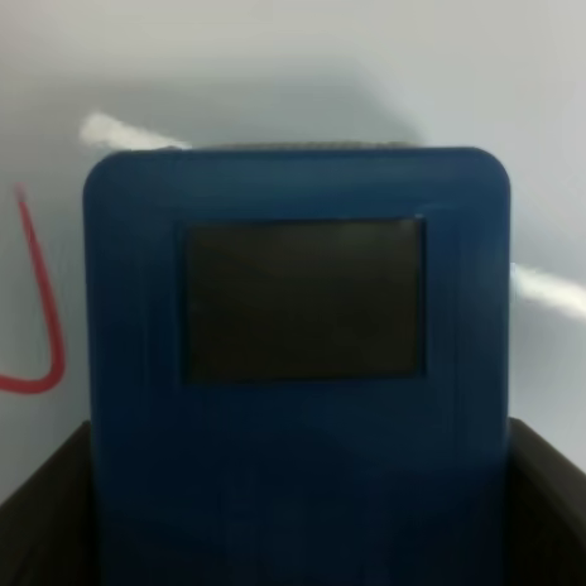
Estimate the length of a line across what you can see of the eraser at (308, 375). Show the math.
Real size ~ 5.2 cm
Edges: (91, 375), (507, 375)
Size in pixels = 507 - 91 = 416 px
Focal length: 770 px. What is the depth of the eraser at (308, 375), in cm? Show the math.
Distance from the camera = focal length * real size / size in pixels = 770 * 5.2 / 416 = 9.6 cm
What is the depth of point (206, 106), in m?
0.146
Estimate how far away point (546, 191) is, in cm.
15.2
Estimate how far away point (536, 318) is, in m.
0.153
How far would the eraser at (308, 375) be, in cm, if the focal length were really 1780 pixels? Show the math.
Distance from the camera = focal length * real size / size in pixels = 1780 * 5.2 / 416 = 22.2 cm
